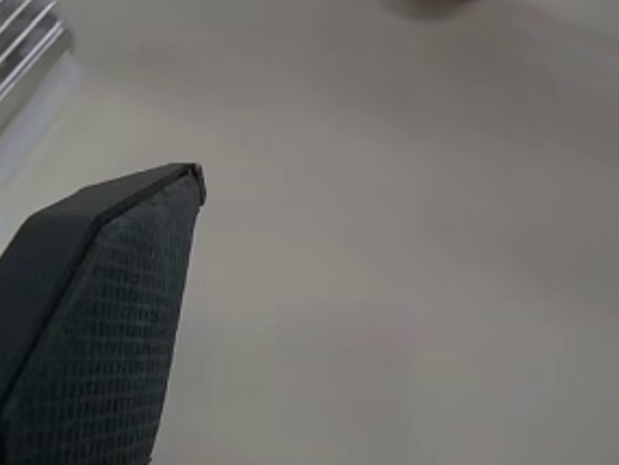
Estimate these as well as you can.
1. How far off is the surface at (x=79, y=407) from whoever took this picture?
Depth: 7.2 centimetres.
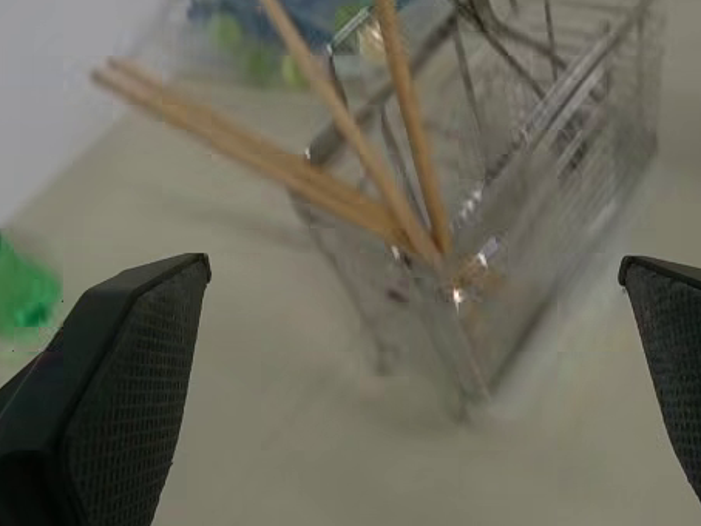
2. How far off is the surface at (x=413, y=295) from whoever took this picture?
Depth: 25.1 centimetres.
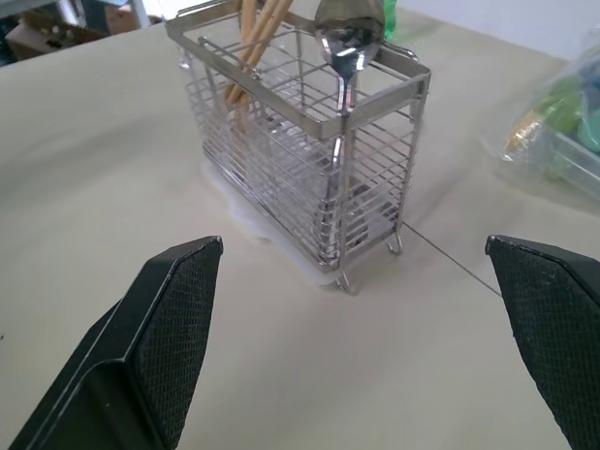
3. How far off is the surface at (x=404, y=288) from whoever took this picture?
Depth: 28.1 centimetres.
